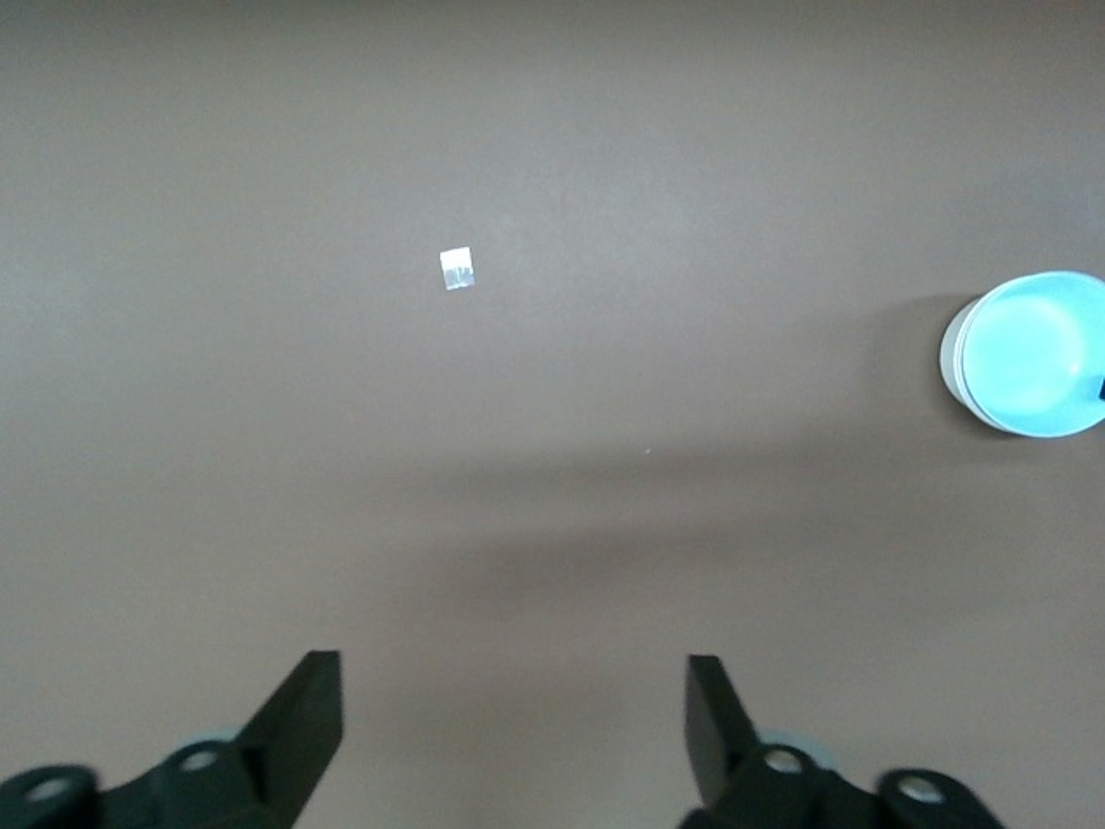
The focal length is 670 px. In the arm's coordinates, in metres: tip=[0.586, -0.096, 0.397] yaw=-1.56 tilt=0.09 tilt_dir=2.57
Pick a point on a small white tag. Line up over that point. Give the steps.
Small white tag: pixel (458, 272)
Going straight down, the gripper lands at: (569, 417)
Gap right in the picture ≈ -0.089 m
Gap up in the picture ≈ 0.122 m
Picture right, in the arm's axes = (cos(yaw), sin(yaw)) = (cos(-1.56), sin(-1.56)) = (0.011, -1.000)
Picture up, in the arm's axes = (-sin(yaw), cos(yaw)) = (1.000, 0.011)
Move = gap right × picture right + gap up × picture up = -0.089 × (0.011, -1.000) + 0.122 × (1.000, 0.011) = (0.121, 0.090) m
Target = tip + move = (0.586, -0.096) + (0.121, 0.090) = (0.707, -0.006) m
Length of the move = √(0.121² + 0.090²) = 0.151 m
Lined up before moving (within 0.02 m)? 0.151 ≥ 0.02, so no
